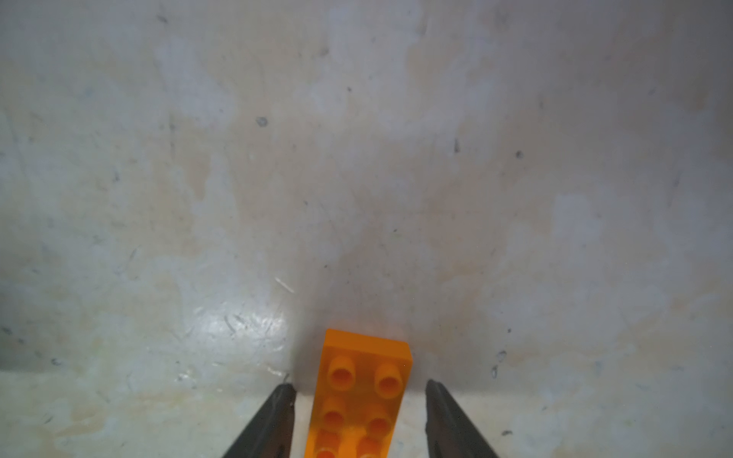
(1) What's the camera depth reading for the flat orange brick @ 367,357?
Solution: 8.8 centimetres
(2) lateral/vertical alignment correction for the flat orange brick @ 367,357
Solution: right 0.1 centimetres, up 1.6 centimetres
